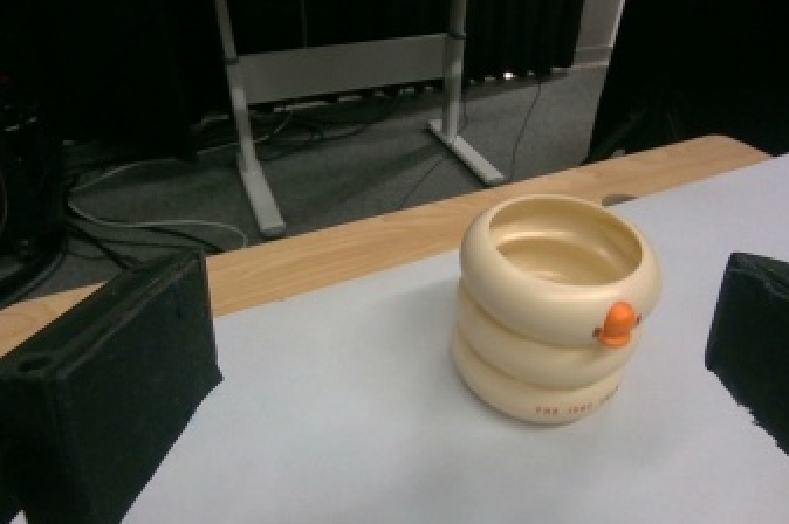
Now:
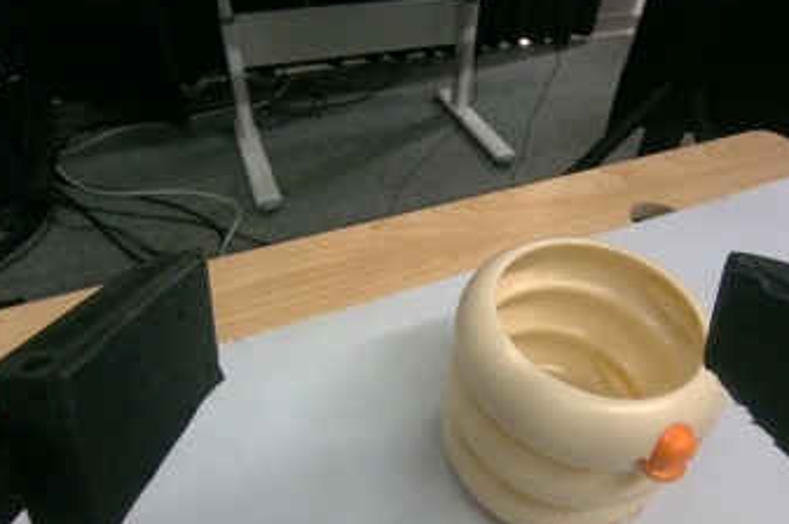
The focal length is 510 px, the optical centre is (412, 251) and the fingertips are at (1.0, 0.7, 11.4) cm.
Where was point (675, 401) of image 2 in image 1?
[619, 287]
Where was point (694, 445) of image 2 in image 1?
[634, 318]
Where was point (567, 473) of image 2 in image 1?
[548, 352]
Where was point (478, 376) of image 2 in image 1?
[479, 286]
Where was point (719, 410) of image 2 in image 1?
[655, 299]
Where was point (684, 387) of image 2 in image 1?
[625, 278]
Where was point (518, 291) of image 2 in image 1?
[507, 238]
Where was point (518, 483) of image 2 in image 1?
[514, 372]
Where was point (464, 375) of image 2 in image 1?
[469, 289]
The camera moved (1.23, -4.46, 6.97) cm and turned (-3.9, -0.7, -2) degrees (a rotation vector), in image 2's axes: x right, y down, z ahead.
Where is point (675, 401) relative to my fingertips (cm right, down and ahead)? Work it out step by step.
In image 1: (619, 287)
Lens distortion: small
Without the rotation = (619, 287) rotated by (3.9, 0.7, 2) degrees = (625, 260)
Disparity in y = 260 - 401 = -141 px
Pixels from centre = 260 - 251 = 9 px
Depth = (focal length * move down - pixels from centre * move ahead) / disparity = (510 * (-4.46) - 9 * 6.97) / (-141) = (-2274.6 - 62.73) / (-141) = -2337.33 / (-141) = 16.6 cm
Right of the camera = (x - centre x) * depth / focal length = (675 - 412) * 16.6 / 510 = 8.6 cm
Down from the camera = (y - centre y) * depth / focal length = (401 - 251) * 16.6 / 510 = 4.9 cm
From the fingertips = (right, down, depth) - fingertips = (8.6, 4.9, 16.6) - (1.0, 0.7, 11.4) = (7.6, 4.2, 5.2) cm
Between the fingers? no
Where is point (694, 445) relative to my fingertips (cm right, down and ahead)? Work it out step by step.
In image 1: (634, 318)
Lens distortion: small
Without the rotation = (634, 318) rotated by (3.9, 0.7, 2) degrees = (638, 291)
Disparity in y = 291 - 445 = -154 px
Pixels from centre = 291 - 251 = 40 px
Depth = (focal length * move down - pixels from centre * move ahead) / disparity = (510 * (-4.46) - 40 * 6.97) / (-154) = (-2274.6 - 278.8) / (-154) = -2553.4 / (-154) = 16.6 cm
Right of the camera = (x - centre x) * depth / focal length = (694 - 412) * 16.6 / 510 = 9.2 cm
Down from the camera = (y - centre y) * depth / focal length = (445 - 251) * 16.6 / 510 = 6.3 cm
From the fingertips = (right, down, depth) - fingertips = (9.2, 6.3, 16.6) - (1.0, 0.7, 11.4) = (8.2, 5.6, 5.2) cm
Between the fingers? no
